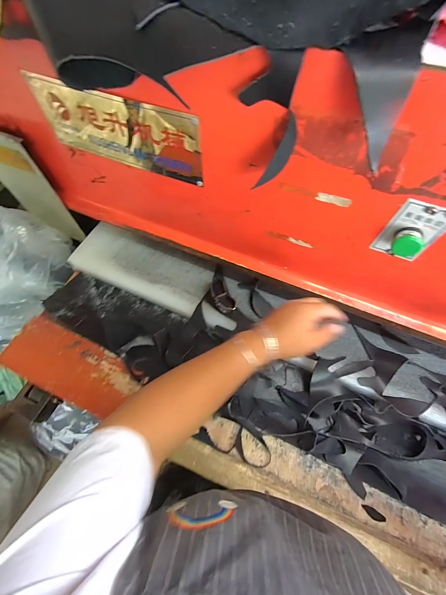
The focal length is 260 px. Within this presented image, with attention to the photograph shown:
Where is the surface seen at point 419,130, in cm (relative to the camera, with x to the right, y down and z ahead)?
(18.4, -15.6, 23.9)

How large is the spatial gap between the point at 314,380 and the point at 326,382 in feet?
0.07

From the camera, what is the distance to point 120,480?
23.2cm

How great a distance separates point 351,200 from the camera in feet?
1.06

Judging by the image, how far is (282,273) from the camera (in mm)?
491

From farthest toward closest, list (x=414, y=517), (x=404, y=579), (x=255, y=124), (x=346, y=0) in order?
(x=414, y=517)
(x=404, y=579)
(x=255, y=124)
(x=346, y=0)

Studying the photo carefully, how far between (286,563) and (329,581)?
0.05 meters

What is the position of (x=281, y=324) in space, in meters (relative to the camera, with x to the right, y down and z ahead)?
(0.079, 0.037, 0.343)

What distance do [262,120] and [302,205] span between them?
0.12 metres

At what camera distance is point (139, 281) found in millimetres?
563

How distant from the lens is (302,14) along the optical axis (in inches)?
8.57

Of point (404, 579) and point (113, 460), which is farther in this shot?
point (404, 579)

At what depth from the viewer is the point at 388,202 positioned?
1.006ft

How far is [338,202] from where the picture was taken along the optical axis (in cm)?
33.3

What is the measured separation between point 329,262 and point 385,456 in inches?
13.53

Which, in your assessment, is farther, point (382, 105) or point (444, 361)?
point (444, 361)

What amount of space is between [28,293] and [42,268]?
0.07 meters

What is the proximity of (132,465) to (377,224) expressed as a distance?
40.2 cm

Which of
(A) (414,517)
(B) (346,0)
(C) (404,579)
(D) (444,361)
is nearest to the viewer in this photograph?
(B) (346,0)

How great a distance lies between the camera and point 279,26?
0.725 feet

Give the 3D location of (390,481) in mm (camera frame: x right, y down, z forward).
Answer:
(267, 295, 408)

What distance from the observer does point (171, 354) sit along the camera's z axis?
505mm
